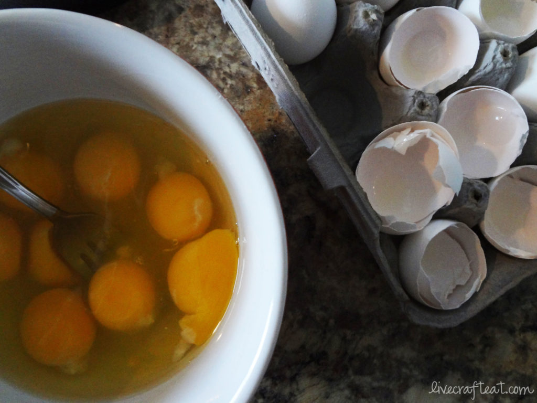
Can you estimate how wide the cracked eggshell at pixel (x=409, y=174) actually is? Round it.
2 inches

Compute the real length of the orange egg yolk at pixel (x=204, y=282). Round it.
2 inches

what's the real distance the orange egg yolk at pixel (x=204, y=282) to the cracked eggshell at pixel (x=409, y=174)
Round it.
4 inches

Give me the depth of the cracked eggshell at pixel (x=409, y=174). Round it.
12 inches

